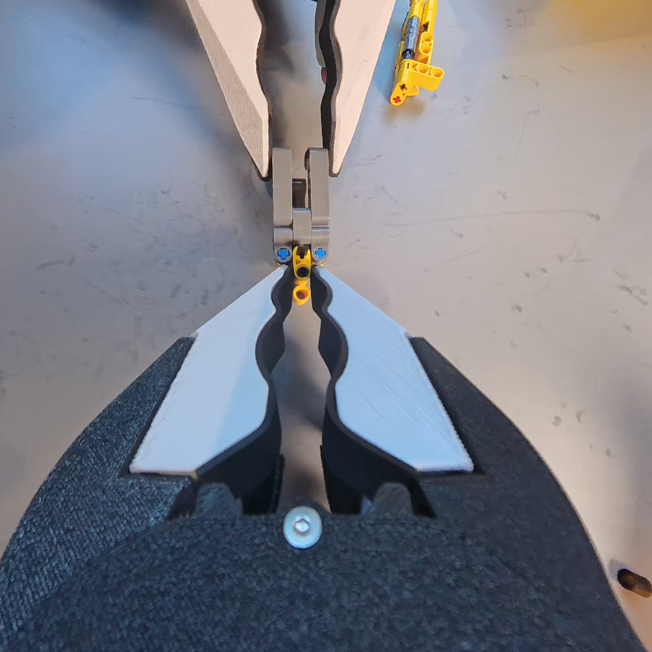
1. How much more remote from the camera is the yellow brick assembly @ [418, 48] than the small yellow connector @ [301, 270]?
3.6 centimeters behind.
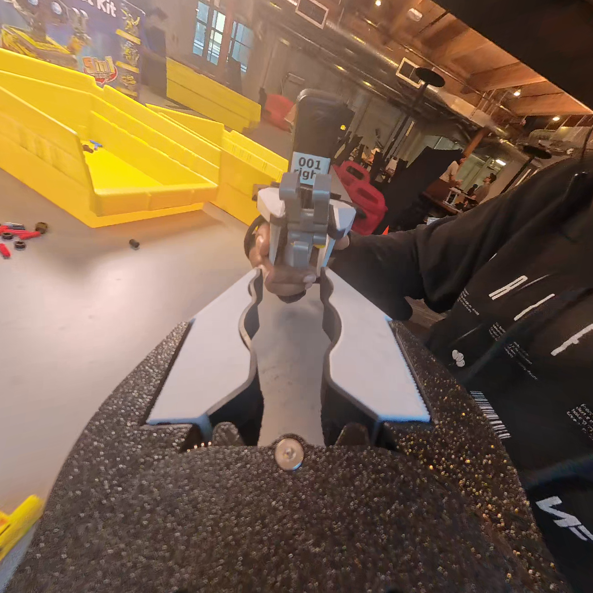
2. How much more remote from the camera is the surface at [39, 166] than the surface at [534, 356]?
7.1 centimeters behind.
